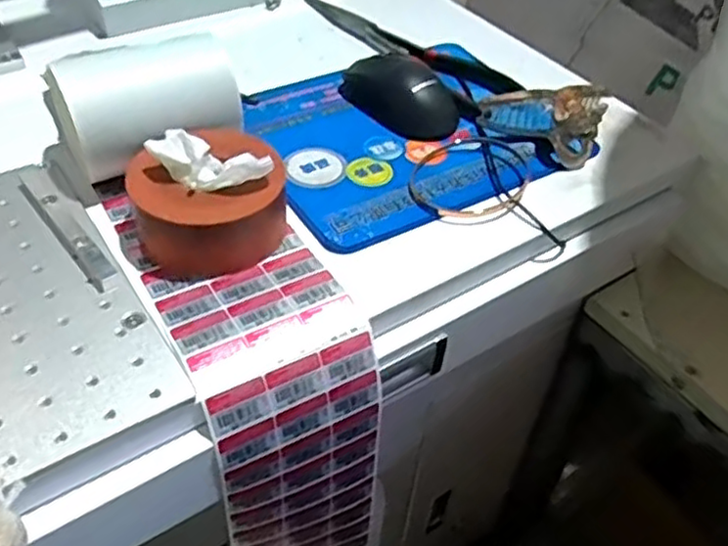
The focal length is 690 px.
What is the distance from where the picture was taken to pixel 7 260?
1.414 feet

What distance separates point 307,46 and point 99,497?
46.9 cm

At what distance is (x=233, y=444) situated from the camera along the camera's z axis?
39.0cm

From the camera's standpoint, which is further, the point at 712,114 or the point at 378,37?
the point at 378,37

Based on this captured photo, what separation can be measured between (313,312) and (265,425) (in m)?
0.071

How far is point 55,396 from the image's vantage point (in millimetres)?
364

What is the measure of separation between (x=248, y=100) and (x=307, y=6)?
7.15 inches

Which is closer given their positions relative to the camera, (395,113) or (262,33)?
(395,113)

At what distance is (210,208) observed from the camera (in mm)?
415

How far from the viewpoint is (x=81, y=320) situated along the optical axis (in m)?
0.401

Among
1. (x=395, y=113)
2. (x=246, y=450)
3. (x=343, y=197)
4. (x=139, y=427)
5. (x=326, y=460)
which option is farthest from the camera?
(x=395, y=113)

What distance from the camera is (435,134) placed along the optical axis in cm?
55.6

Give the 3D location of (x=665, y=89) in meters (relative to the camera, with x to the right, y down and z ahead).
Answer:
(0.383, -0.233, 0.876)

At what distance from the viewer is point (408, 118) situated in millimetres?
554

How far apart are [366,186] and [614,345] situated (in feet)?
0.855

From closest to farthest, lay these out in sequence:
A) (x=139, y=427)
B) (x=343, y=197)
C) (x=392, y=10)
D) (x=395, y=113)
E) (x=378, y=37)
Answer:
(x=139, y=427) < (x=343, y=197) < (x=395, y=113) < (x=378, y=37) < (x=392, y=10)

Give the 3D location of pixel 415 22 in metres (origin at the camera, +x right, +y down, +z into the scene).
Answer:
(0.056, -0.274, 0.755)

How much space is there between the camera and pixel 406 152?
543 mm

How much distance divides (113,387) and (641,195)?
41.7 centimetres

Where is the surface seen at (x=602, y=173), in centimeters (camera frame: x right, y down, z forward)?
(18.8, -7.8, 54.4)

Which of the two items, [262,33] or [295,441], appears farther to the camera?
[262,33]

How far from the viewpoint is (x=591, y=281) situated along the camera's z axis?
0.551 metres

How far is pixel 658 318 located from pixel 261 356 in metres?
0.406
